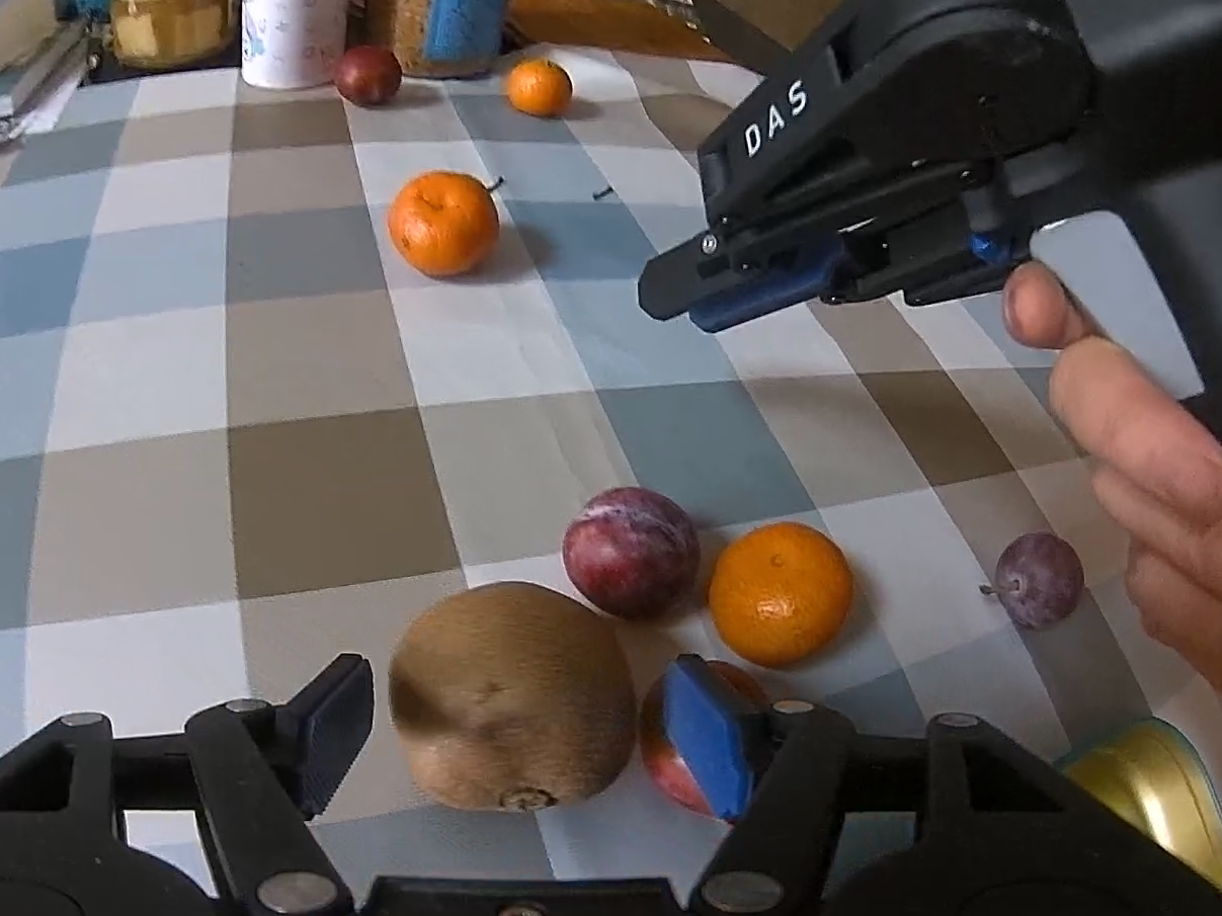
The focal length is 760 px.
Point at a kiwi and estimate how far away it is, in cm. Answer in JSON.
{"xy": [513, 695], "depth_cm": 13.4}
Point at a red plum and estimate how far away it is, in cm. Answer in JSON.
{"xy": [632, 551], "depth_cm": 19.1}
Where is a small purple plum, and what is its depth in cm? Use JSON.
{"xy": [1040, 581], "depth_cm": 21.4}
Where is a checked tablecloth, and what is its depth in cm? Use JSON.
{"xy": [113, 442], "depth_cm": 21.5}
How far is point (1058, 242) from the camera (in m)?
0.109
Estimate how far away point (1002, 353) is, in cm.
34.8
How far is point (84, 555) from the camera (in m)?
0.190
